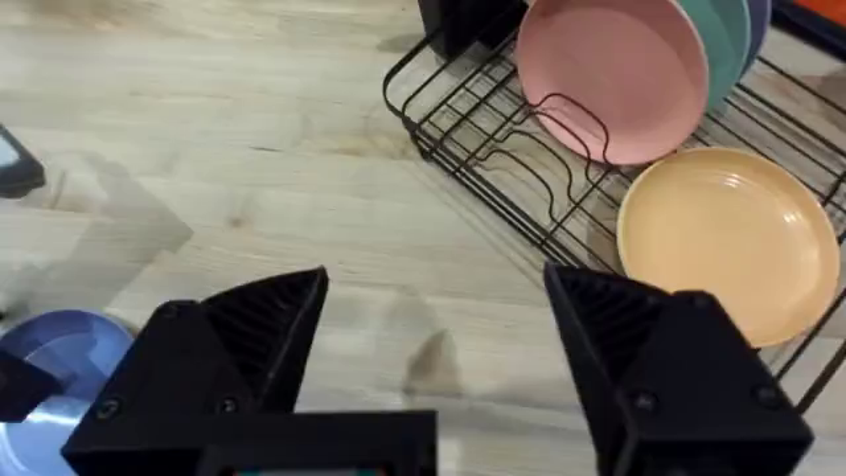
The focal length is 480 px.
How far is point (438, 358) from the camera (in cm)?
43.9
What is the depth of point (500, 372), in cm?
43.3
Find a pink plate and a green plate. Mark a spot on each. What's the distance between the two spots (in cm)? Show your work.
Pink plate: at (610, 52), depth ≈ 41.5 cm
Green plate: at (715, 21), depth ≈ 36.8 cm
Difference in the image plane ≈ 6.3 cm
Depth difference = 41.5 − 36.8 = 4.7 cm
Total distance = √(difference in the image plane² + depth difference²) = √(6.3² + 4.7²) = 7.9 cm
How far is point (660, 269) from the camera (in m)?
0.423
